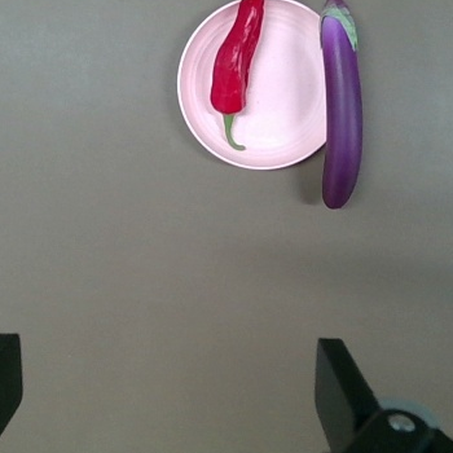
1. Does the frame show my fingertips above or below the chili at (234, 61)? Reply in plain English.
The fingertips appear below the chili at (234, 61) in the frame.
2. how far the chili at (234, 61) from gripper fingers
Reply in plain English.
Looks like 444 millimetres.
